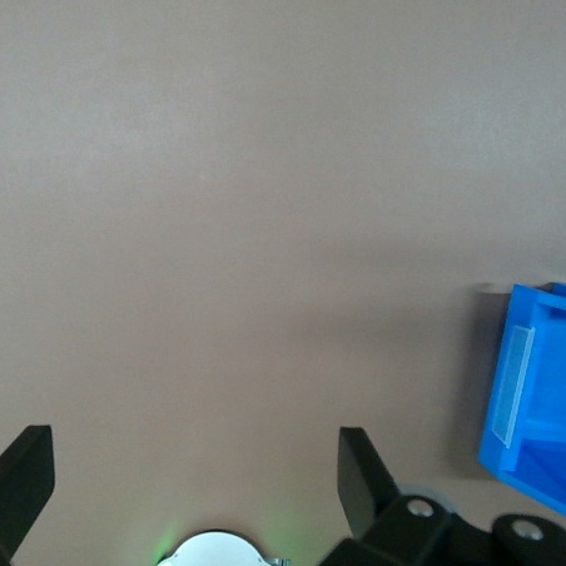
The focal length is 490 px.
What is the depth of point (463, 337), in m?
0.638
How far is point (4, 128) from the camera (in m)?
0.632
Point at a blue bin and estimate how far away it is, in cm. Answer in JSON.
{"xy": [552, 440], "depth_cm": 64.6}
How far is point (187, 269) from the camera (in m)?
0.648
